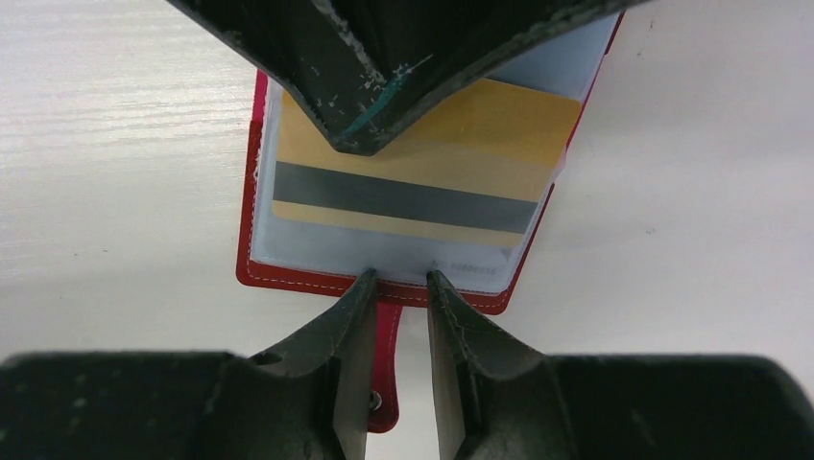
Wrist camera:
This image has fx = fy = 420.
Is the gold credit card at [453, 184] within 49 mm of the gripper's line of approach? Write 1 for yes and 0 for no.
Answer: 1
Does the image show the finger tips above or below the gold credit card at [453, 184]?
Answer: below
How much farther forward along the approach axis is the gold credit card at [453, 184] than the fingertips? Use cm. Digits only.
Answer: 1.4
